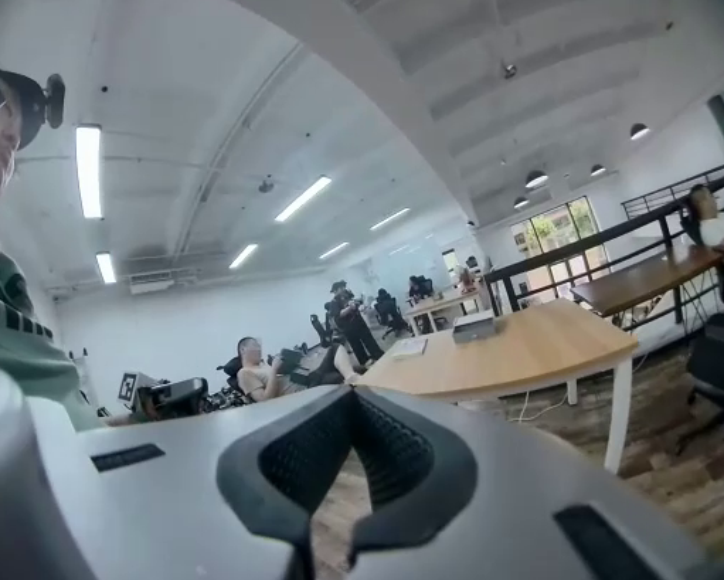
Comparing the point at <353, 112> and the point at <330, 358>, the more distant object is the point at <353, 112>.
Of the point at <393, 370> and the point at <360, 125>, the one in front from the camera's view is the point at <393, 370>.
Measured from the camera, the point at <309, 194> is 290 cm away.
The z-distance from the camera to the point at <461, 125> is 333 cm.
The point at <432, 298> lies at roughly 308 cm from the camera.
The vector from the point at <309, 194> to the point at <330, 358> has a length of 229 cm.
